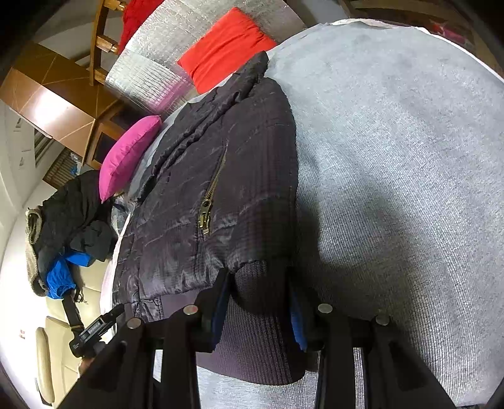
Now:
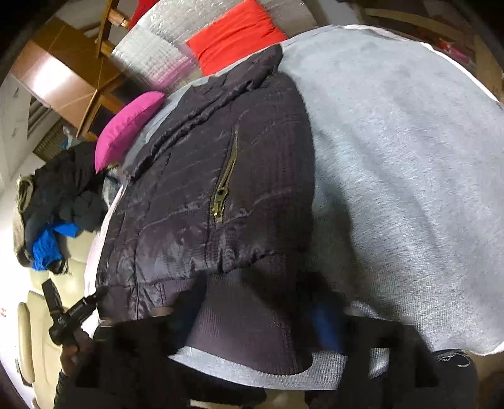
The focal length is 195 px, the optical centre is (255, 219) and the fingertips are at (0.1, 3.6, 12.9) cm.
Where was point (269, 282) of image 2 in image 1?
[251, 291]
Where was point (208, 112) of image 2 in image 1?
[201, 129]
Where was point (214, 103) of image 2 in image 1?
[206, 119]
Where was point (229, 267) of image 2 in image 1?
[216, 278]
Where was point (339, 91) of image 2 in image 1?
[330, 94]
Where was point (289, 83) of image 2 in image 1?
[272, 88]
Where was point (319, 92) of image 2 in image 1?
[309, 98]
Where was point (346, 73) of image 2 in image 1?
[338, 73]
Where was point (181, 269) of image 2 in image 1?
[175, 283]
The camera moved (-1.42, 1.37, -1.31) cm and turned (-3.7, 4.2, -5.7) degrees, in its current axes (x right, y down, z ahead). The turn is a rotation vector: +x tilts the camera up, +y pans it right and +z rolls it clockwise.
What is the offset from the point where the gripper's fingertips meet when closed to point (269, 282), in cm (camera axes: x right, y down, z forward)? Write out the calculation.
Match in image 1: (251, 291)
Lens distortion: too large to triangulate
Depth by eye ≈ 9.7 cm
Right of the camera = (x - centre x) * depth / focal length = (269 - 255) * 9.7 / 195 = 0.7 cm
Down from the camera = (y - centre y) * depth / focal length = (282 - 219) * 9.7 / 195 = 3.1 cm
Offset = (right, down, depth) - fingertips = (0.7, 3.1, 9.7) - (0.1, 3.6, 12.9) = (0.6, -0.5, -3.2) cm
Would the fingertips close on that exact spot? maybe
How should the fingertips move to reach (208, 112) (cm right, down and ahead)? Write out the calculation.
Match in image 1: (201, 129)
Lens distortion: too large to triangulate
Depth by eye ≈ 26.7 cm
Right of the camera ≈ -7.4 cm
Down from the camera ≈ -16.9 cm
Offset = (right, down, depth) - fingertips = (-7.4, -16.9, 26.7) - (0.1, 3.6, 12.9) = (-7.5, -20.5, 13.8) cm
Would the fingertips close on that exact spot? no
